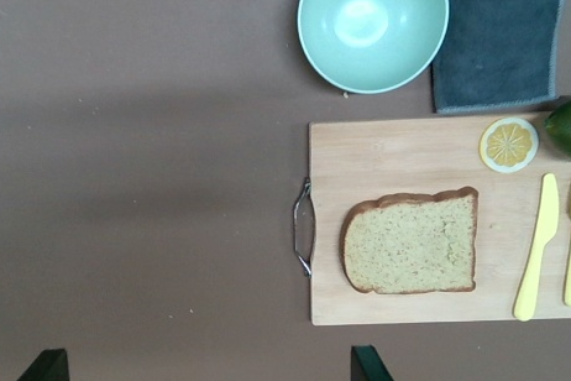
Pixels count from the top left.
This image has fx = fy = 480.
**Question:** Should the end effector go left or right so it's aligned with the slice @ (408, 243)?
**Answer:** Right

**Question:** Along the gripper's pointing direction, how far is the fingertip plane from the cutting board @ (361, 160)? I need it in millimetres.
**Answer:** Around 343mm

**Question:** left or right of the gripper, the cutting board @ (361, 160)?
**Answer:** Right

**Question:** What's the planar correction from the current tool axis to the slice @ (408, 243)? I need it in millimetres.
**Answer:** 191mm to the right and 48mm down

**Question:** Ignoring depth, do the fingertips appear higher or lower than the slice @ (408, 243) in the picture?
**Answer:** Lower

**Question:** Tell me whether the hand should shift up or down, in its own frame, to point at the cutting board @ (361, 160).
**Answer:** Up

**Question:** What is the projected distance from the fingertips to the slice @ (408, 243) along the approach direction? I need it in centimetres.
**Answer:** Around 34.2cm

